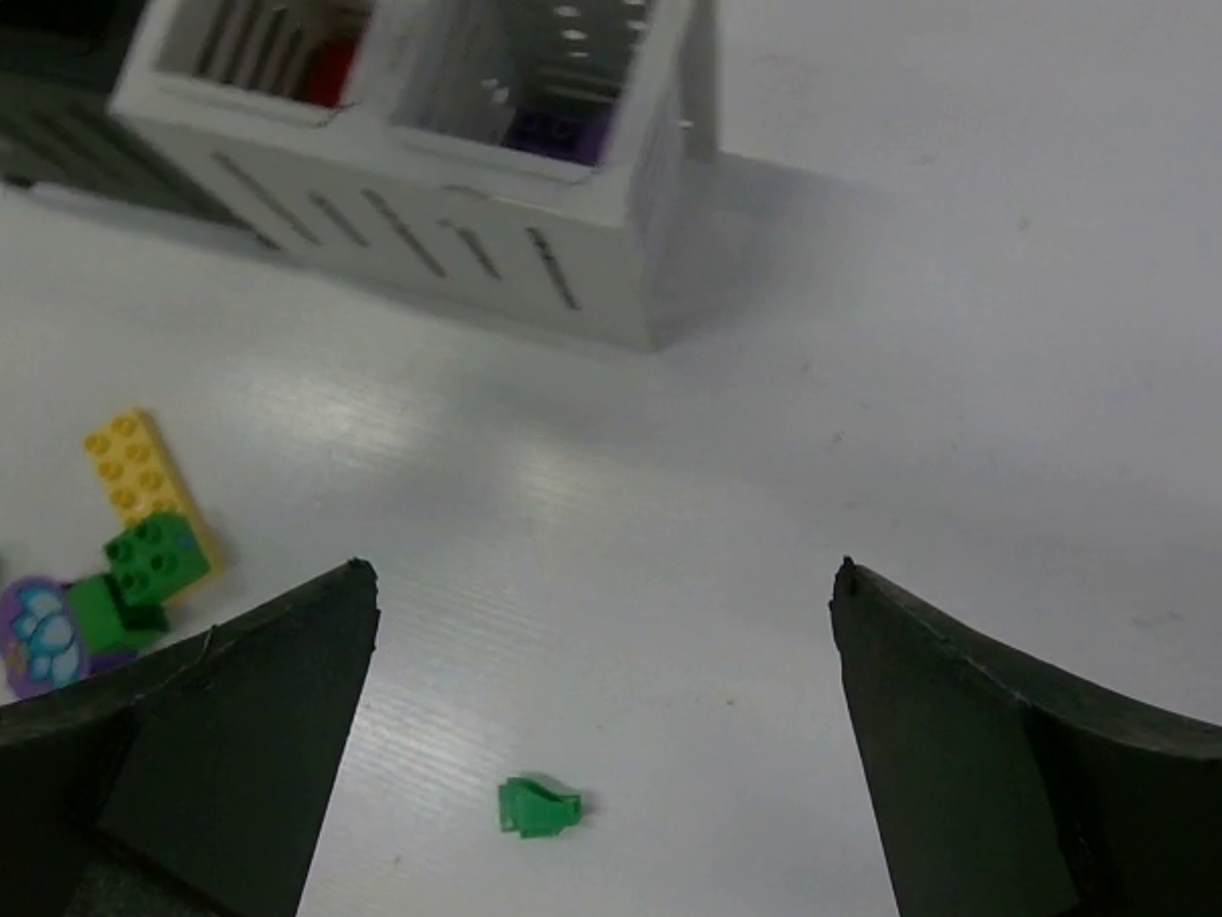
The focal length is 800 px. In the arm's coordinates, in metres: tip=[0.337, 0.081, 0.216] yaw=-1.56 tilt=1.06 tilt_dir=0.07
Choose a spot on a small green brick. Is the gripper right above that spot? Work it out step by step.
Small green brick: at (539, 808)
Going straight down, the gripper lands at: (677, 608)
Error right in the picture ≈ -0.058 m
Error up in the picture ≈ -0.083 m
Picture right, in the arm's axes = (cos(yaw), sin(yaw)) = (cos(-1.56), sin(-1.56)) = (0.011, -1.000)
Picture up, in the arm's axes = (-sin(yaw), cos(yaw)) = (1.000, 0.011)
Move = error right * picture right + error up * picture up = -0.058 * (0.011, -1.000) + (-0.083) * (1.000, 0.011) = (-0.084, 0.057) m
New position = tip + move = (0.337, 0.081) + (-0.084, 0.057) = (0.253, 0.138) m
Distance to move = sqrt((-0.084)^2 + 0.057^2) = 0.102 m
Lined up (within 0.02 m)? 0.102 >= 0.02, so no
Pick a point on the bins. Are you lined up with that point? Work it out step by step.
Bins: at (452, 185)
Going straight down, the gripper lands at: (677, 608)
Error right in the picture ≈ -0.062 m
Error up in the picture ≈ 0.131 m
Picture right, in the arm's axes = (cos(yaw), sin(yaw)) = (cos(-1.56), sin(-1.56)) = (0.011, -1.000)
Picture up, in the arm's axes = (-sin(yaw), cos(yaw)) = (1.000, 0.011)
Move = error right * picture right + error up * picture up = -0.062 * (0.011, -1.000) + 0.131 * (1.000, 0.011) = (0.130, 0.063) m
New position = tip + move = (0.337, 0.081) + (0.130, 0.063) = (0.467, 0.144) m
Distance to move = sqrt(0.130^2 + 0.063^2) = 0.144 m
Lined up (within 0.02 m)? 0.144 >= 0.02, so no
